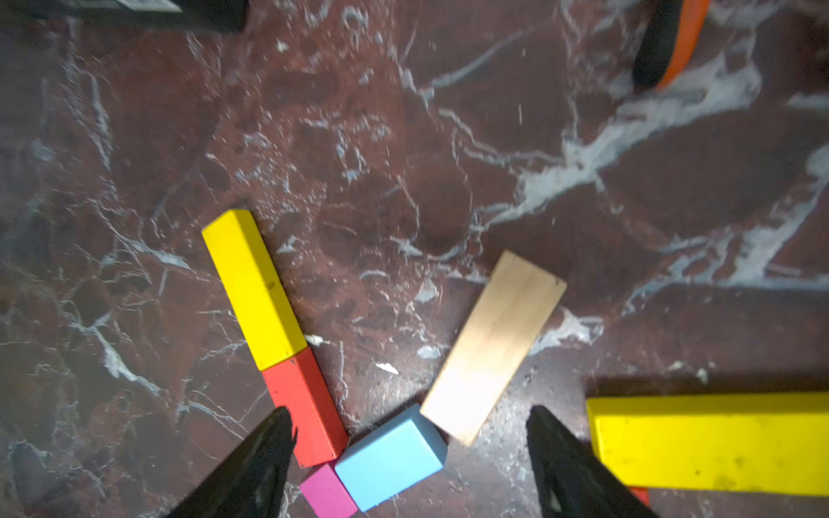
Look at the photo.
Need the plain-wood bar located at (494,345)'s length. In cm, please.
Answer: My estimate is 8.9cm.
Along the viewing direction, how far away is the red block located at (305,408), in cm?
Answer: Around 17.2cm.
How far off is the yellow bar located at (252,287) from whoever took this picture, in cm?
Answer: About 17.6cm.
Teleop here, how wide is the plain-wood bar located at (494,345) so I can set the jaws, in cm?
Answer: Around 3.0cm across.
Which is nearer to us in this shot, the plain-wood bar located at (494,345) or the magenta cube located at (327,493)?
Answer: The plain-wood bar is closer.
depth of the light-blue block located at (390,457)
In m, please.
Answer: Depth: 0.158m.
